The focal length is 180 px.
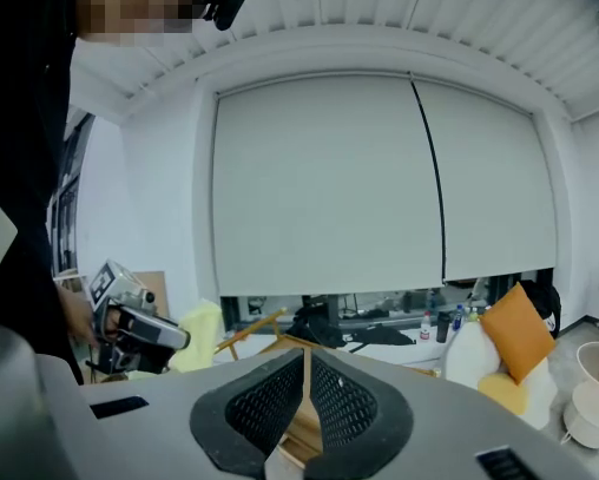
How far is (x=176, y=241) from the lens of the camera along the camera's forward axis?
1.179m

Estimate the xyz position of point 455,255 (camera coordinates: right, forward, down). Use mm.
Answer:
(1149, 1054, 82)

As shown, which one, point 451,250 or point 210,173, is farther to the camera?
point 210,173

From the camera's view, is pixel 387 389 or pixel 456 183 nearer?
pixel 387 389

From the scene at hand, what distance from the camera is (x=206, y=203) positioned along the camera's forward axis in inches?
51.64

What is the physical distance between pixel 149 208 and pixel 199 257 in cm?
67.0

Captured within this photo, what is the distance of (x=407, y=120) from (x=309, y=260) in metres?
1.339

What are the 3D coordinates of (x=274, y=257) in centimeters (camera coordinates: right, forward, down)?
(-18.1, 125.9, 12.4)

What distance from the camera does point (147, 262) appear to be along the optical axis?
1234 millimetres

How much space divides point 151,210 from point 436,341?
2378 millimetres

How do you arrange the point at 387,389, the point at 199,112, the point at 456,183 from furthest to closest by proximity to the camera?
the point at 199,112 → the point at 456,183 → the point at 387,389

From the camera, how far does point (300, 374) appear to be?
89 mm

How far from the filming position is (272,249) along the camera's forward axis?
1.263 metres

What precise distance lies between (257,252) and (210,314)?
1.108 m

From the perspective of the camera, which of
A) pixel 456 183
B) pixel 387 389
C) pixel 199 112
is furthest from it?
pixel 199 112

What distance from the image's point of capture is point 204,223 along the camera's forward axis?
1.271 metres

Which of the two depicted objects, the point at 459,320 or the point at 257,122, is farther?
the point at 257,122

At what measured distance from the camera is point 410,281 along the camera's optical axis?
1.102m

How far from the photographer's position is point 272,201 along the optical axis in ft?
4.199

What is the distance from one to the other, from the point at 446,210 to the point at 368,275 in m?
0.766

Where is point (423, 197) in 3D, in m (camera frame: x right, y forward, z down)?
(0.882, 1.119, -0.325)

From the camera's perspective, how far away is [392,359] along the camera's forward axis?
90.0 cm

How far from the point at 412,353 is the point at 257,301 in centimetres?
171.9
